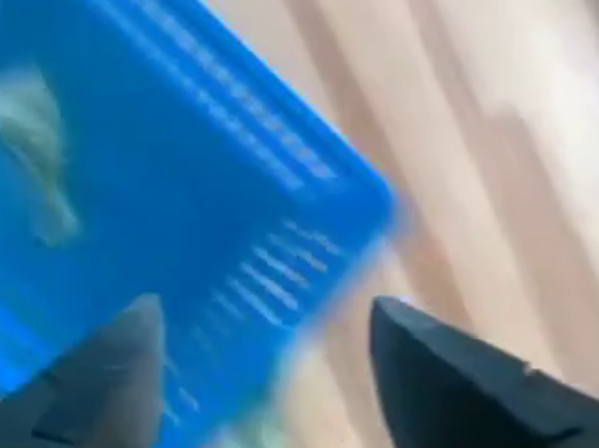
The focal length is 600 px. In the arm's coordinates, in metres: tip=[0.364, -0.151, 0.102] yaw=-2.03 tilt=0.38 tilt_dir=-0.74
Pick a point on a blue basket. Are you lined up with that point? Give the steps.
Blue basket: pixel (234, 207)
Spot straight below the gripper: (215, 270)
Error right in the picture: about 0.007 m
Error up in the picture: about 0.021 m
Picture right, in the arm's axes = (cos(yaw), sin(yaw)) = (cos(-2.03), sin(-2.03)) = (-0.443, -0.896)
Picture up, in the arm's axes = (-sin(yaw), cos(yaw)) = (0.896, -0.443)
Move = error right * picture right + error up * picture up = 0.007 * (-0.443, -0.896) + 0.021 * (0.896, -0.443) = (0.016, -0.016) m
Target = tip + move = (0.364, -0.151) + (0.016, -0.016) = (0.380, -0.167) m
Length of the move = sqrt(0.016^2 + (-0.016)^2) = 0.023 m
Lined up (within 0.02 m)? 0.023 >= 0.02, so no
